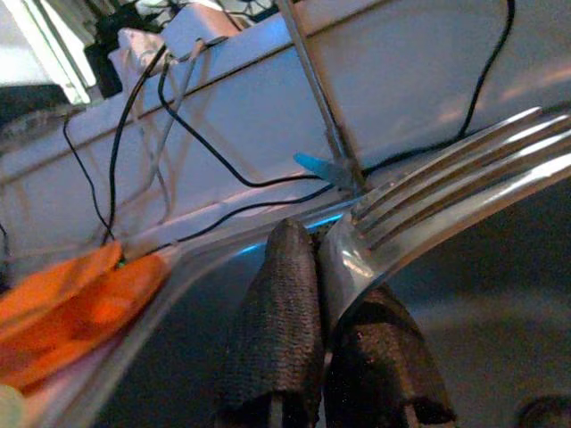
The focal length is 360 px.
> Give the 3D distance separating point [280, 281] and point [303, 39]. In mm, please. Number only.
376
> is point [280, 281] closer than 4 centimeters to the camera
no
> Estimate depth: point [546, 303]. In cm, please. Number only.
38.3
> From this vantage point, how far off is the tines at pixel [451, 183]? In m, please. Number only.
0.071
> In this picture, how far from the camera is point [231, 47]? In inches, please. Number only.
17.1
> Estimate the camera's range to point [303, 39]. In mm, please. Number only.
386
